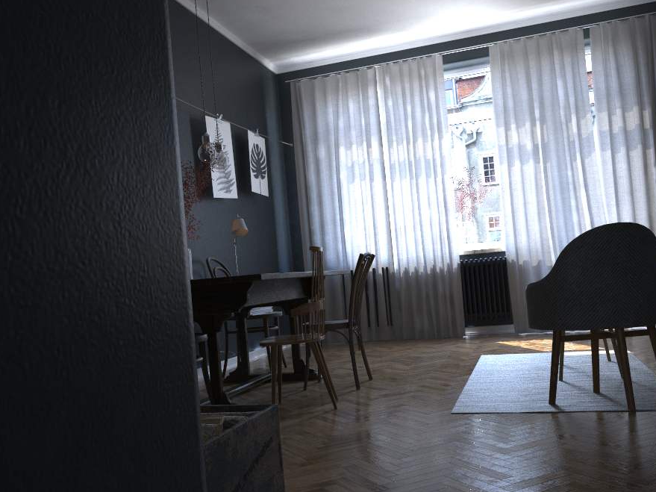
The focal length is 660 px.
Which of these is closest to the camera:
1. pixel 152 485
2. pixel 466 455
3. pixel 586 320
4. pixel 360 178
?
pixel 152 485

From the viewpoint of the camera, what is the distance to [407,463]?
7.65 feet

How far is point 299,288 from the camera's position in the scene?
14.2ft

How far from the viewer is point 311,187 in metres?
6.99

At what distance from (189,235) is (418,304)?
258 centimetres

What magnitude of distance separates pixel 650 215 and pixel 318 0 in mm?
3467

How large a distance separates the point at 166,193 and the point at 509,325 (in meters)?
5.68

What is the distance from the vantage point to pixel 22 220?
0.90 meters

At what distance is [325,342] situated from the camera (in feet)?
22.6

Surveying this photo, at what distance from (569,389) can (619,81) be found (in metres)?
3.74

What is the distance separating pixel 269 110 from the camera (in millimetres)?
6958

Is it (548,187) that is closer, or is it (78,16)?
(78,16)

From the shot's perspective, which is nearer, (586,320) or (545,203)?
(586,320)

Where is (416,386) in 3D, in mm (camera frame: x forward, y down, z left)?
(3887, 826, -522)

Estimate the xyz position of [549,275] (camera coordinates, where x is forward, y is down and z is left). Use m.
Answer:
(3.03, 0.13, -1.00)

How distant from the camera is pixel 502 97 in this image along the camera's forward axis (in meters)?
6.36

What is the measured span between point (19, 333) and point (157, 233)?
397 millimetres

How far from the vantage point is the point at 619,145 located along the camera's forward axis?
239 inches

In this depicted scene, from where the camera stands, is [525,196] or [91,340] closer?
[91,340]

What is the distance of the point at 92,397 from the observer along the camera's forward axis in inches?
39.3

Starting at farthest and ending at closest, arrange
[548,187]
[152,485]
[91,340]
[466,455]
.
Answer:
[548,187], [466,455], [152,485], [91,340]

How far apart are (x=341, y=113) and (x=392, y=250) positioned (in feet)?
4.99

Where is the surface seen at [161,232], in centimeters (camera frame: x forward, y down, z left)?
(124, -3, 31)
